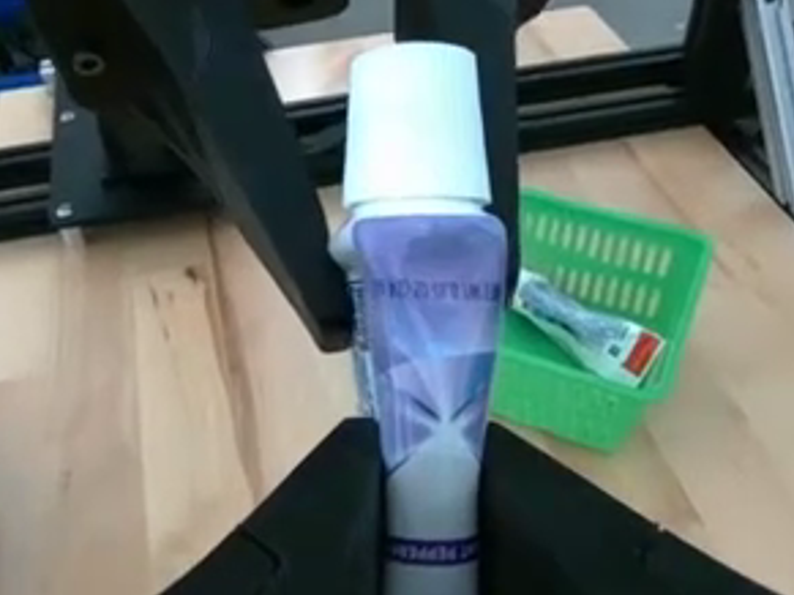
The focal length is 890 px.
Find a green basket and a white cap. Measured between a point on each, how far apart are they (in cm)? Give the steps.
Green basket: pixel (623, 263), depth: about 44.1 cm
White cap: pixel (418, 143), depth: about 9.4 cm
Gap in the image plane: about 13.2 cm
Depth gap = 44.1 - 9.4 = 34.7 cm
Distance = sqrt(gap in the image plane^2 + depth gap^2) = sqrt(13.2^2 + 34.7^2) = 37.1 cm
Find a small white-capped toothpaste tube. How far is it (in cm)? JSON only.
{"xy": [418, 247], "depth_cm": 9.0}
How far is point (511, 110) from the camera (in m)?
0.116
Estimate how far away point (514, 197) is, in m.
0.113
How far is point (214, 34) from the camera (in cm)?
11.6
